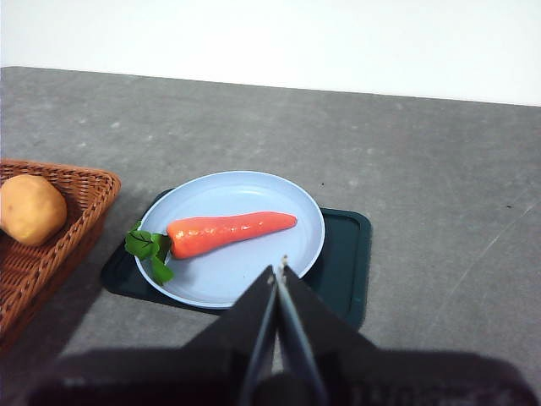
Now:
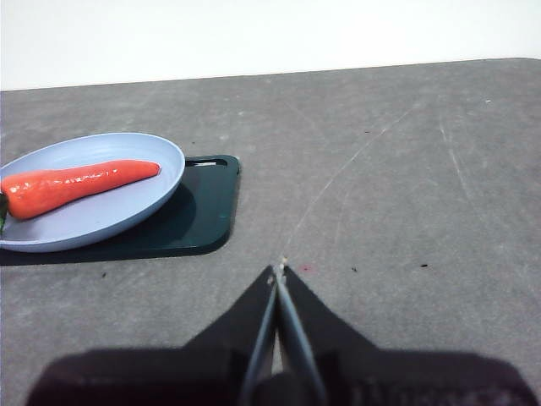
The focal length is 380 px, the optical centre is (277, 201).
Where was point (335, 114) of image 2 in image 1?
[473, 172]
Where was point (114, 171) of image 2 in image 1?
[260, 224]
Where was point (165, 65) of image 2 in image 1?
[295, 74]
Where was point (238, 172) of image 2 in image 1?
[369, 237]
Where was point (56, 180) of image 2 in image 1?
[212, 229]
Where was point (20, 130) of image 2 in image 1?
[164, 134]
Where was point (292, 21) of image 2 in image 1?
[440, 47]
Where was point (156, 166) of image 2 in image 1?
[295, 220]
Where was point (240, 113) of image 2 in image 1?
[369, 151]
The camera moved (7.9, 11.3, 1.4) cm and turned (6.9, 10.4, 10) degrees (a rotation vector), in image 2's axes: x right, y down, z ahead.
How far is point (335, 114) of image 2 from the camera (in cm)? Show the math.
In image 1: (473, 172)
Lens distortion: small
Without the rotation = (473, 172) rotated by (-6.9, -10.4, -10) degrees = (388, 193)
Parallax in y = 193 - 114 = 79 px
Pixels from centre = 193 - 201 = -8 px
Depth = (focal length * move down - pixels from centre * move ahead) / parallax = (380 * 11.3 - (-8) * 1.4) / 79 = (4294 - (-11.2)) / 79 = 4305.2 / 79 = 54.5 cm
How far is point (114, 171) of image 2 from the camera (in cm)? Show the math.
In image 1: (260, 224)
Lens distortion: small
Without the rotation = (260, 224) rotated by (-6.9, -10.4, -10) degrees = (198, 280)
Parallax in y = 280 - 171 = 109 px
Pixels from centre = 280 - 201 = 79 px
Depth = (focal length * move down - pixels from centre * move ahead) / parallax = (380 * 11.3 - 79 * 1.4) / 109 = (4294 - 110.6) / 109 = 4183.4 / 109 = 38.4 cm
